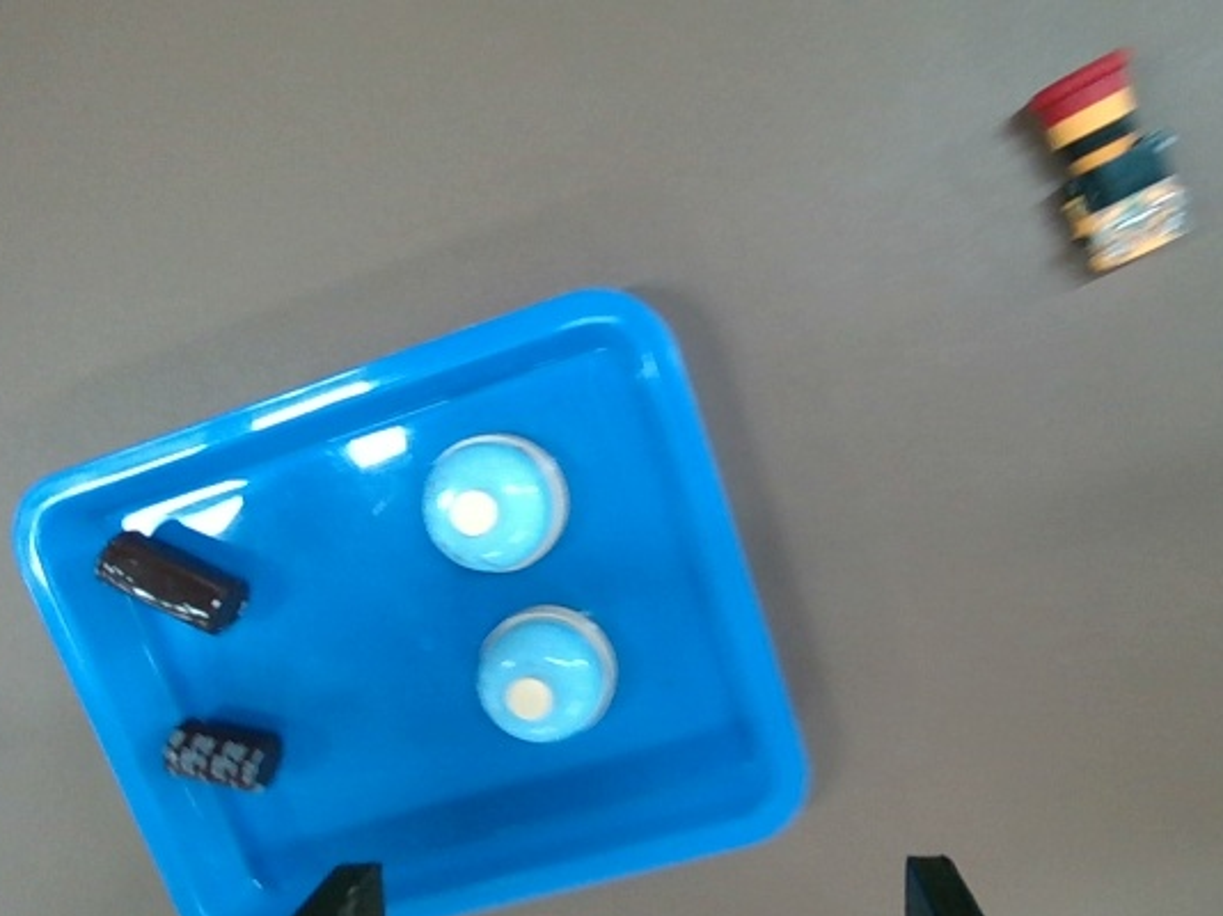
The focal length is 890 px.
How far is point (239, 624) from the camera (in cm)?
44.5
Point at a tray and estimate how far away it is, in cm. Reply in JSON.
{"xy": [756, 688], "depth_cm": 40.0}
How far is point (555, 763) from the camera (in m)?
0.45
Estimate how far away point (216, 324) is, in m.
0.42
